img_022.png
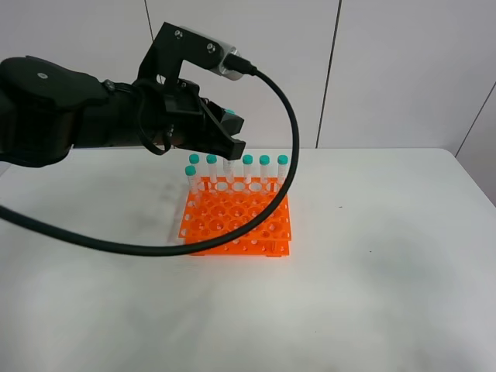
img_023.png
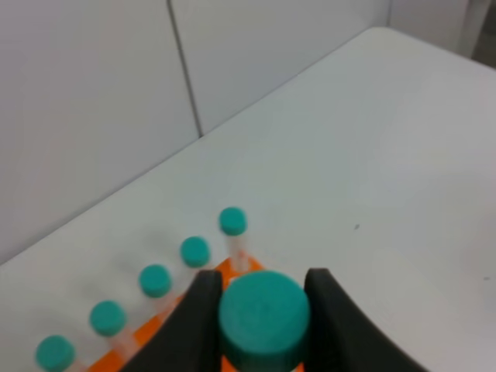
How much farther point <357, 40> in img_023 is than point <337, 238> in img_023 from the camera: 0.248 meters.
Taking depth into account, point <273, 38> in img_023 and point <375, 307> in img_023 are 0.350 meters apart.
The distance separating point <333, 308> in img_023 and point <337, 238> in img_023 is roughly 0.372 meters.
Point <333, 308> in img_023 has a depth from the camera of 0.098 meters.
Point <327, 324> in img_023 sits 0.096 meters from the camera.
